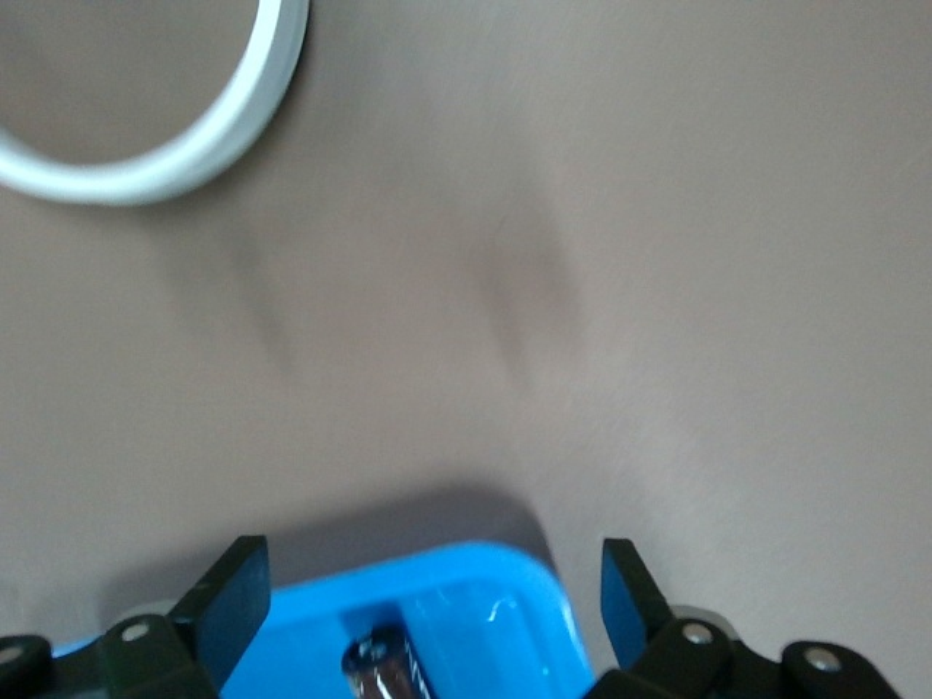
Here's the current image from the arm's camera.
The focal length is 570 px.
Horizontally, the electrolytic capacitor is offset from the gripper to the left.
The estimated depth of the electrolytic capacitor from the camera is 23.5 centimeters.
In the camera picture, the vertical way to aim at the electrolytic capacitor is down.
